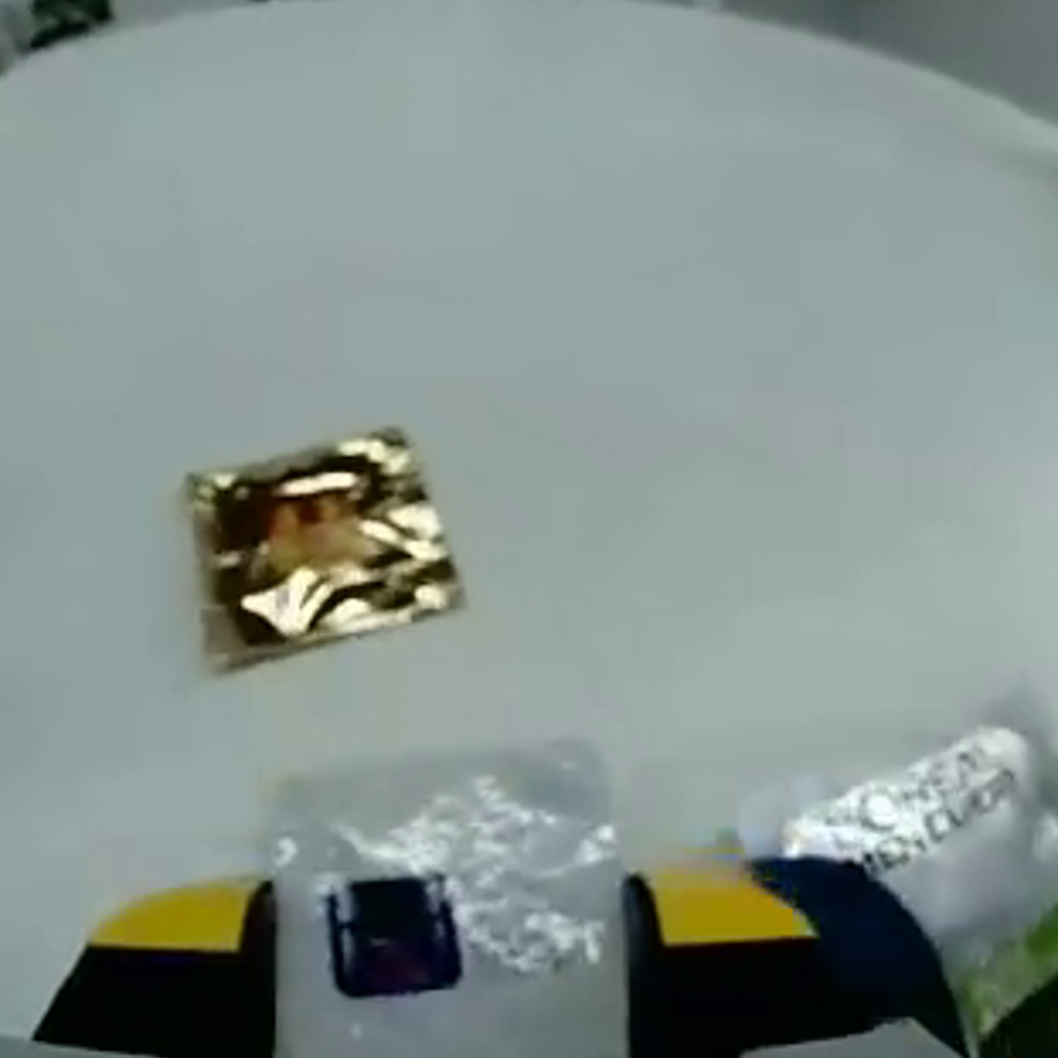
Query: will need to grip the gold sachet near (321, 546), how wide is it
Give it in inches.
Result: About 2.5 inches
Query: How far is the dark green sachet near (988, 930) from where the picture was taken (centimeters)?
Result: About 11.7 centimeters
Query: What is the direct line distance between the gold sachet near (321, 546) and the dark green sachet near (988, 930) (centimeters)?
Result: About 19.7 centimeters
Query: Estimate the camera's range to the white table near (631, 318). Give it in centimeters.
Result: About 24.1 centimeters
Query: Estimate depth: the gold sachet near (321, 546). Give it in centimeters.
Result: About 18.3 centimeters
